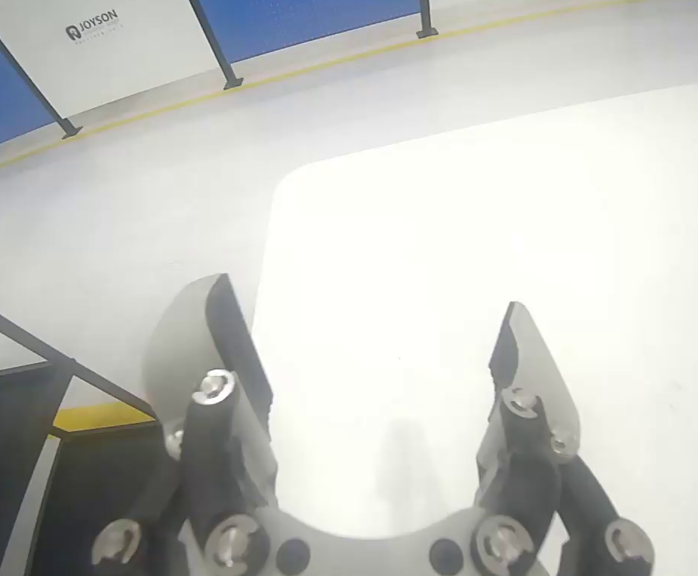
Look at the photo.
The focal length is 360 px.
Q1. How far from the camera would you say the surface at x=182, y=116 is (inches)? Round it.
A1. Approximately 103 in

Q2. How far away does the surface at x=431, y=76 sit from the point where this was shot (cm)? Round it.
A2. Approximately 211 cm

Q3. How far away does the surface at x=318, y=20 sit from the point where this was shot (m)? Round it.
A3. Approximately 2.42 m

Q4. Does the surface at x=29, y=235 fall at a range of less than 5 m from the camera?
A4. Yes

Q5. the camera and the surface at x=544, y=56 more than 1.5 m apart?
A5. Yes

